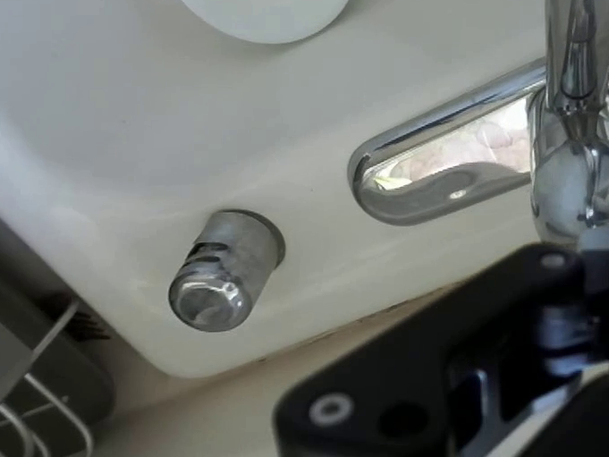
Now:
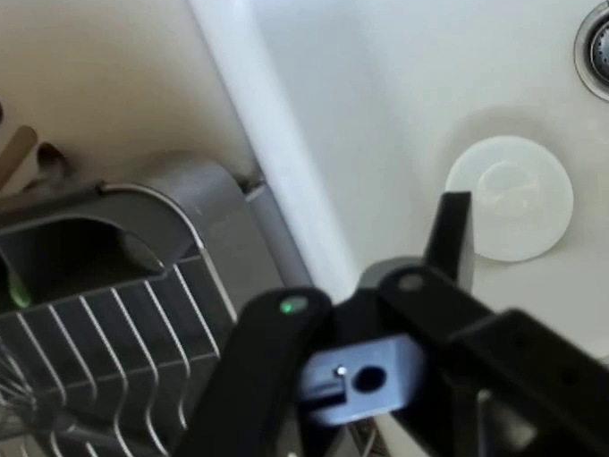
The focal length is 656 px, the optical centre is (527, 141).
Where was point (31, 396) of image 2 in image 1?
out of view
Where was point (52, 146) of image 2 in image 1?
out of view
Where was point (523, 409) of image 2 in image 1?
on the gripper
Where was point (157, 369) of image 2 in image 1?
out of view
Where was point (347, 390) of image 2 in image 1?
on the gripper
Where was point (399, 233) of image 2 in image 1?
[55, 9]
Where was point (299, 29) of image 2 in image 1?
out of view
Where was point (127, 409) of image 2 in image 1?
out of view
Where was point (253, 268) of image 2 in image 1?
out of view
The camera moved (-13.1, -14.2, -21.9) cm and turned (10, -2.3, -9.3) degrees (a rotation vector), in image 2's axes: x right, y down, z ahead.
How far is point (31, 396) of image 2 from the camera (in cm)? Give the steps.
Same point in image 1: out of view, so can't triangulate
Depth ≈ 57.8 cm
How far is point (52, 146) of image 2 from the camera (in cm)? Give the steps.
Same point in image 1: out of view, so can't triangulate
Depth ≈ 54.6 cm
